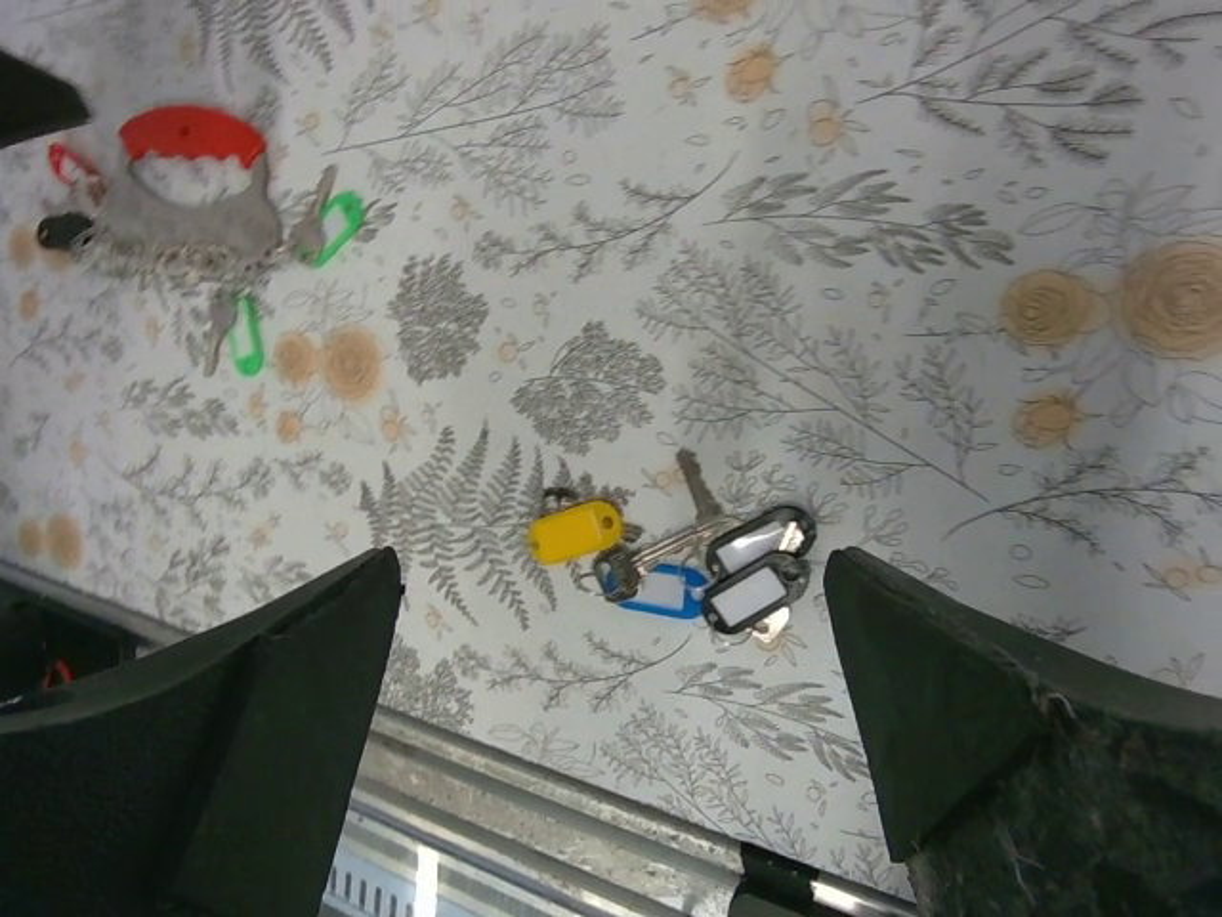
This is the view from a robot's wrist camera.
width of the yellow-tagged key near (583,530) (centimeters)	2.1
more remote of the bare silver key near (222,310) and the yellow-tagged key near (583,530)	bare silver key
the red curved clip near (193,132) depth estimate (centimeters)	41.8
